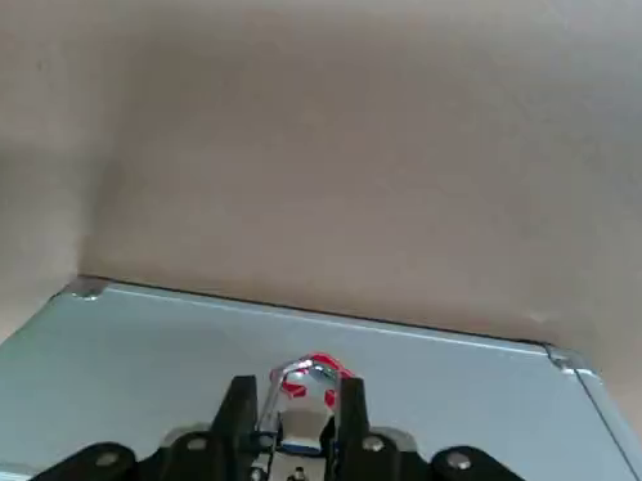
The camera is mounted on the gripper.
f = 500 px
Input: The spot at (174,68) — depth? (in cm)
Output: approx. 19.9 cm
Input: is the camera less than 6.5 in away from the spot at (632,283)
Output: no
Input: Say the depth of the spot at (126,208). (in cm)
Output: approx. 22.6 cm
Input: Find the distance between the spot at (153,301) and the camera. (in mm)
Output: approx. 225 mm
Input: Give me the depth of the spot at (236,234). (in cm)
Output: approx. 22.6 cm
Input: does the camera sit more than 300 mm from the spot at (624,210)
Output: no
